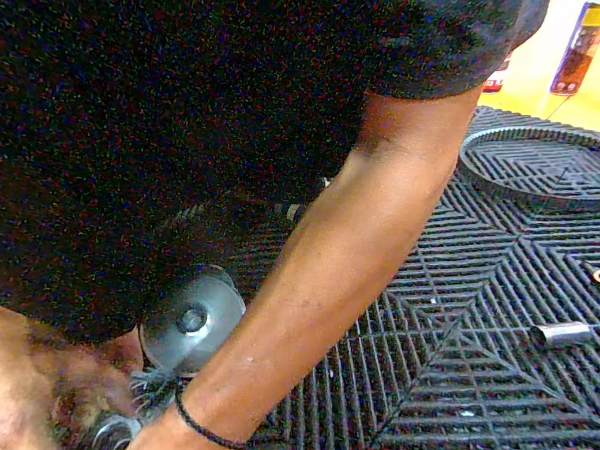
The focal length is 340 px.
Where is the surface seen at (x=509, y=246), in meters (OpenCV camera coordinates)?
(0.287, 0.030, 0.475)

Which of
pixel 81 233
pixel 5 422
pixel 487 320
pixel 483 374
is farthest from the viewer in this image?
pixel 487 320

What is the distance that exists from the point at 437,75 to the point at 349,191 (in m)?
0.082

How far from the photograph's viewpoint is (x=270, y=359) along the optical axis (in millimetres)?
201

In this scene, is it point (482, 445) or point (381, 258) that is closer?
point (381, 258)

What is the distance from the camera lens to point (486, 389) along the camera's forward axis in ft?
1.114

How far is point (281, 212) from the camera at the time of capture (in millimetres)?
297

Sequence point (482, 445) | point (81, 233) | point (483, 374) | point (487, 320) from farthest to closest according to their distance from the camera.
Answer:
point (487, 320) > point (483, 374) > point (482, 445) > point (81, 233)

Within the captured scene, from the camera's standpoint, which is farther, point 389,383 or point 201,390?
point 389,383

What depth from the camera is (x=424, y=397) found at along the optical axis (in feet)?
1.105

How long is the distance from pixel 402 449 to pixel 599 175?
0.581 meters

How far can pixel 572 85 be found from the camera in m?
0.831

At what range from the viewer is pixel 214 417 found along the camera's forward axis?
190 millimetres

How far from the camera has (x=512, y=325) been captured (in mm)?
386

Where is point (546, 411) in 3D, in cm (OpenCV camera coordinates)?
(22.7, 17.2, 32.0)

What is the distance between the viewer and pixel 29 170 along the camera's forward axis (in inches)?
9.32

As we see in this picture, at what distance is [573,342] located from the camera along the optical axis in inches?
14.12

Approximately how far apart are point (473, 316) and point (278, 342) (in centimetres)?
29.2

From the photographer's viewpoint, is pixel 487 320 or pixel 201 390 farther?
pixel 487 320

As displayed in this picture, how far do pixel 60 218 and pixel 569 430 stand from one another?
46.4 centimetres

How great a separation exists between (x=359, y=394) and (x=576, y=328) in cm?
24.1

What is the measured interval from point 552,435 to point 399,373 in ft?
0.432

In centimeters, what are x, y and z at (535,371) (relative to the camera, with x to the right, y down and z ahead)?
(23.5, 14.7, 34.8)
